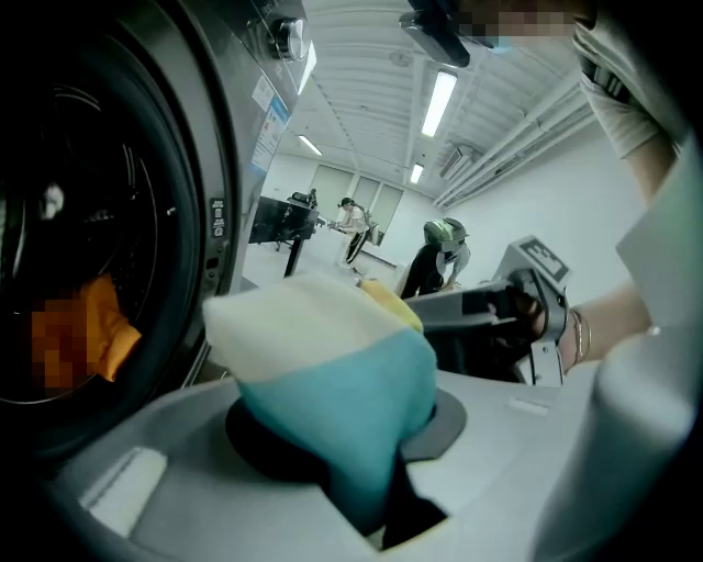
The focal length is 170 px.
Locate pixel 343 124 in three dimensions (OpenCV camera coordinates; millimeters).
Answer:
(-87, -3377, 2837)

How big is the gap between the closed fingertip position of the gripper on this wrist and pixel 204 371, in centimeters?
34.7

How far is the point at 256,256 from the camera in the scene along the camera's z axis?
2.24 meters

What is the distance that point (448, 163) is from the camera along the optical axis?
254.4cm

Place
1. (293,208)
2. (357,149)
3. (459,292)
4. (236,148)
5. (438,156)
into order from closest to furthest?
(459,292) → (236,148) → (293,208) → (438,156) → (357,149)

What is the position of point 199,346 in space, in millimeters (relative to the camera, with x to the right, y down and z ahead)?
(-254, 116, 216)

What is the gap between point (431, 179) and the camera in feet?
12.35

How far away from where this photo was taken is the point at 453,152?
2.21m

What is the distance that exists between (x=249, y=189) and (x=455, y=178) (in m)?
4.16

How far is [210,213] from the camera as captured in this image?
6.42 inches

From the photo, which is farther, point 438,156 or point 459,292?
point 438,156

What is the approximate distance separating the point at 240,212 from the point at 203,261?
0.09 m

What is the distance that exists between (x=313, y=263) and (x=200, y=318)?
262.7cm

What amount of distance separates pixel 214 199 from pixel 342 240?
2.96 meters

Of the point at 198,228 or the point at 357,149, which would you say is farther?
the point at 357,149

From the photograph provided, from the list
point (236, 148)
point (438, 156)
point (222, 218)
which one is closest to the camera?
point (236, 148)

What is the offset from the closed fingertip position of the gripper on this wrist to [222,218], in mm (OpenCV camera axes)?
(-177, -135, 76)

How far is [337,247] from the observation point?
10.099 feet

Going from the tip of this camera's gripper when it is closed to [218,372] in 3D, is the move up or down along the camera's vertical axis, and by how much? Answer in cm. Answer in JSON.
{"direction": "down", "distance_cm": 16.6}

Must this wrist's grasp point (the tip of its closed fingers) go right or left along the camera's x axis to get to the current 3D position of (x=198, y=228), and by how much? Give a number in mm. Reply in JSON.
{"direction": "left", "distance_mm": 188}

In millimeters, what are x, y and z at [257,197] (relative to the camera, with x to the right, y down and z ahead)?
(-145, -133, 233)

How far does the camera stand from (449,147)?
7.440 feet

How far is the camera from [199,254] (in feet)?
0.57

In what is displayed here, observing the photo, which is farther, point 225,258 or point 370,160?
point 370,160

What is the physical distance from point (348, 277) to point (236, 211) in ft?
8.77

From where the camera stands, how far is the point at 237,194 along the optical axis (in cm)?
18.3

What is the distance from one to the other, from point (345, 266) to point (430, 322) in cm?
324.5
